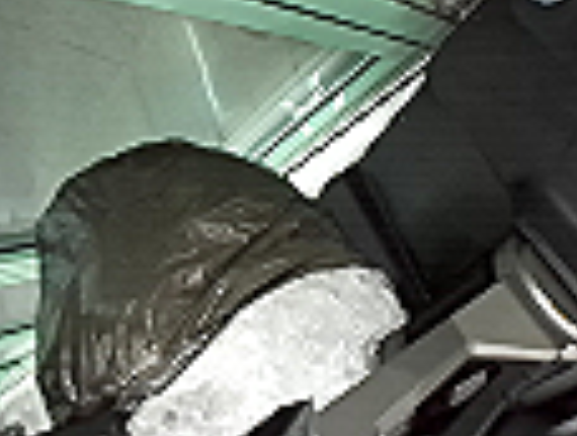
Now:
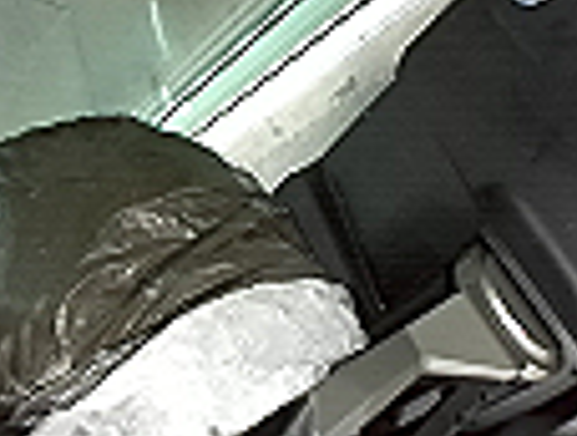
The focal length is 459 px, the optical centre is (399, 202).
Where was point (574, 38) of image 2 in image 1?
out of view
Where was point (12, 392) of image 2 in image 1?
[113, 382]
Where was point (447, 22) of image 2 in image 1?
[471, 26]
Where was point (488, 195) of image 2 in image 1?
[520, 187]
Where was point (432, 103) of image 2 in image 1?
[462, 103]
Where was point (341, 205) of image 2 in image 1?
[381, 204]
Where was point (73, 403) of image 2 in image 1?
[164, 388]
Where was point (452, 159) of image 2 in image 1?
[484, 155]
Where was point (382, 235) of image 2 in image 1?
[421, 231]
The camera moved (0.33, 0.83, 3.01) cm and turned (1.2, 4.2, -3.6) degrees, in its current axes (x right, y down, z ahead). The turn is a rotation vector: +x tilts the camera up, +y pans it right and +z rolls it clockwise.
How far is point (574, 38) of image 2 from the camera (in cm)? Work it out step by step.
In image 1: out of view, so can't triangulate
Depth: about 41.3 cm
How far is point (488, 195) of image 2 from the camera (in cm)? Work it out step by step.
In image 1: (520, 187)
Lens distortion: small
Without the rotation = (520, 187) rotated by (-1.2, -4.2, 3.6) degrees = (485, 203)
Shift in y = 203 - 195 = 8 px, too small to triangulate
Depth: about 45.1 cm
